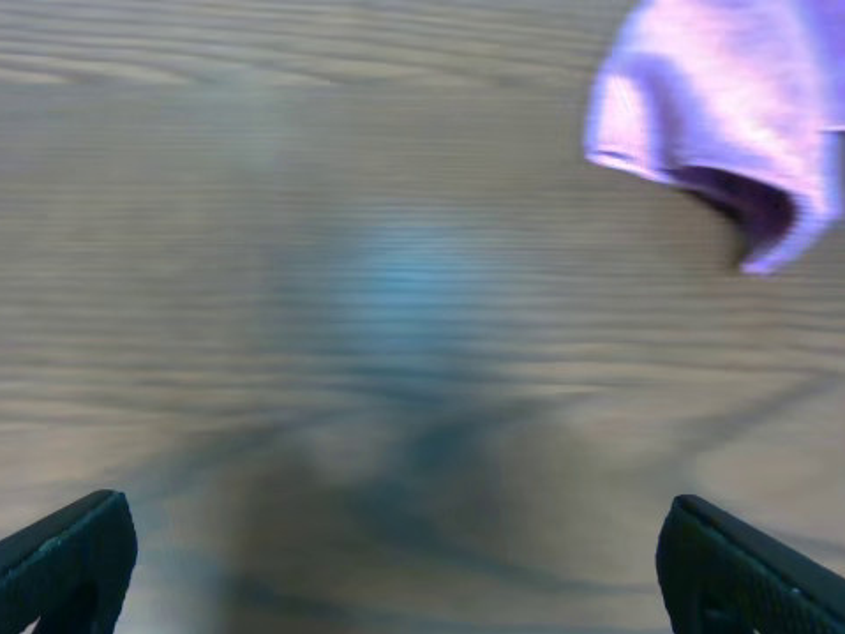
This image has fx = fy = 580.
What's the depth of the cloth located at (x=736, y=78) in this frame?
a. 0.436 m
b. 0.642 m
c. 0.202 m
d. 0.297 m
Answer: d. 0.297 m
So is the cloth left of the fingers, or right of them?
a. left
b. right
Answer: b. right
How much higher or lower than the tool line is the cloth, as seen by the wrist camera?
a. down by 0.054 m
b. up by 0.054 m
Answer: b. up by 0.054 m
